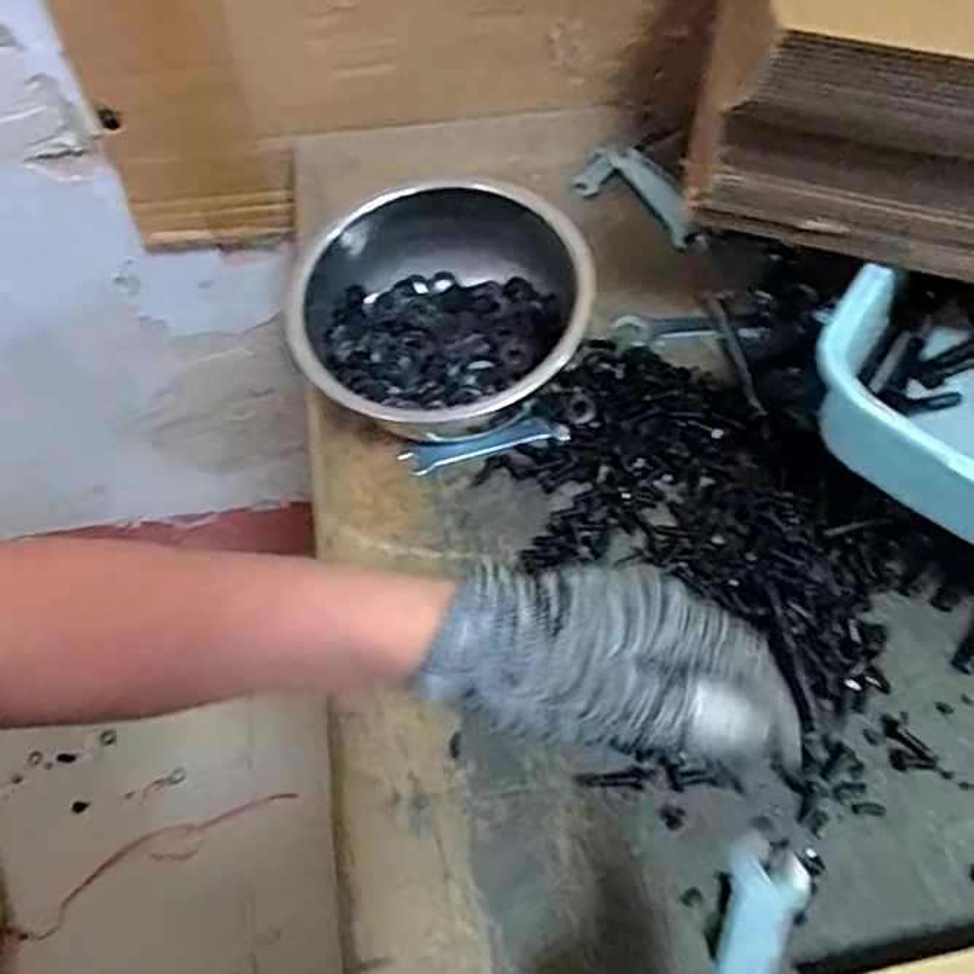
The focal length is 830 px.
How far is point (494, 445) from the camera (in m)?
0.501
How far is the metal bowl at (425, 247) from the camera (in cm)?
49.5
